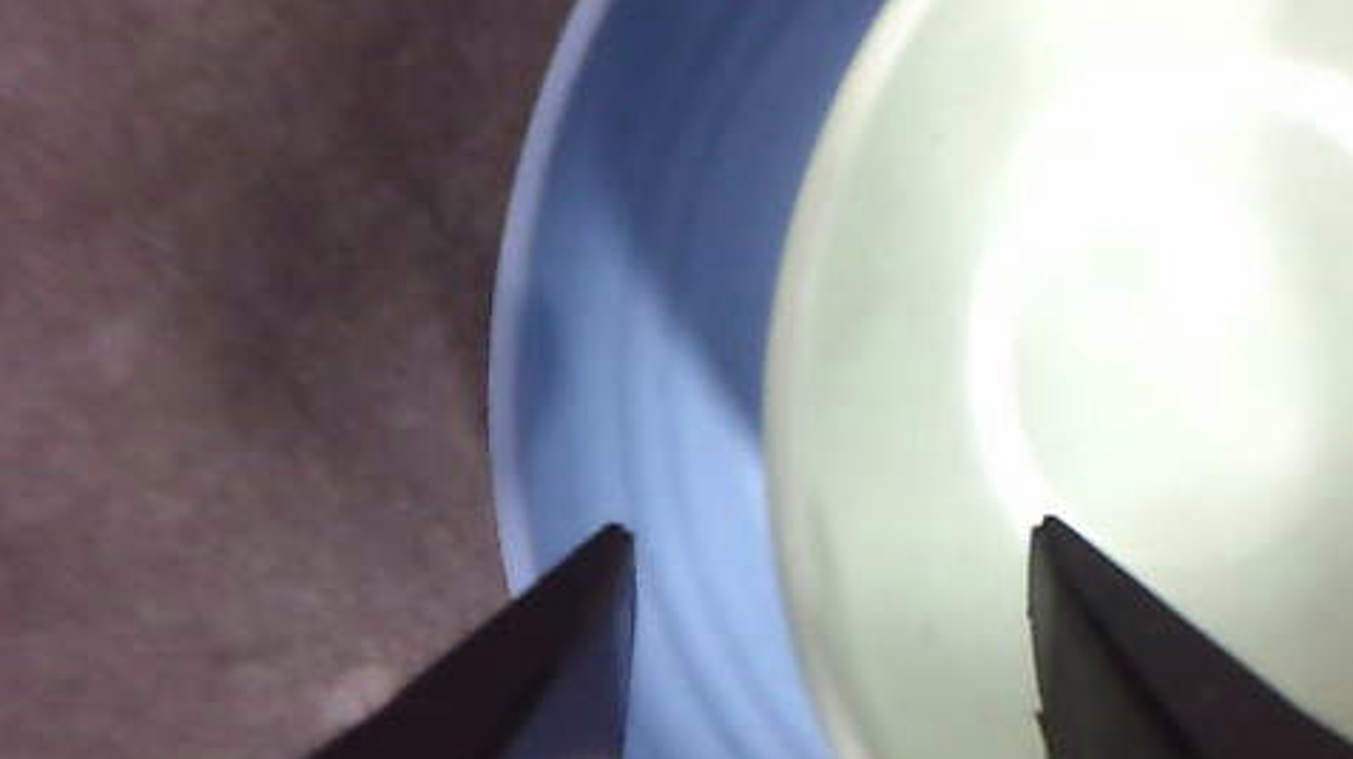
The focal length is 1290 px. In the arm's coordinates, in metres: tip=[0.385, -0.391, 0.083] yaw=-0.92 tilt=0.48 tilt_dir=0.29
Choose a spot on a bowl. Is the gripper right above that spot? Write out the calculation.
Bowl: at (1246, 302)
Where the gripper would land: (847, 559)
Error right in the picture: about 0.065 m
Error up in the picture: about 0.027 m
Picture right, in the arm's axes = (cos(yaw), sin(yaw)) = (cos(-0.92), sin(-0.92)) = (0.606, -0.796)
Picture up, in the arm's axes = (-sin(yaw), cos(yaw)) = (0.796, 0.606)
Move = error right * picture right + error up * picture up = 0.065 * (0.606, -0.796) + 0.027 * (0.796, 0.606) = (0.061, -0.035) m
New position = tip + move = (0.385, -0.391) + (0.061, -0.035) = (0.446, -0.426) m
Length of the move = sqrt(0.061^2 + (-0.035)^2) = 0.070 m
Lined up (within 0.02 m)? 0.070 >= 0.02, so no
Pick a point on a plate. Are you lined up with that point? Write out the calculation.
Plate: at (643, 280)
Where the gripper would land: (847, 559)
Error right in the picture: about -0.019 m
Error up in the picture: about 0.030 m
Picture right, in the arm's axes = (cos(yaw), sin(yaw)) = (cos(-0.92), sin(-0.92)) = (0.606, -0.796)
Picture up, in the arm's axes = (-sin(yaw), cos(yaw)) = (0.796, 0.606)
Move = error right * picture right + error up * picture up = -0.019 * (0.606, -0.796) + 0.030 * (0.796, 0.606) = (0.012, 0.033) m
New position = tip + move = (0.385, -0.391) + (0.012, 0.033) = (0.397, -0.358) m
Length of the move = sqrt(0.012^2 + 0.033^2) = 0.035 m
Lined up (within 0.02 m)? 0.035 >= 0.02, so no
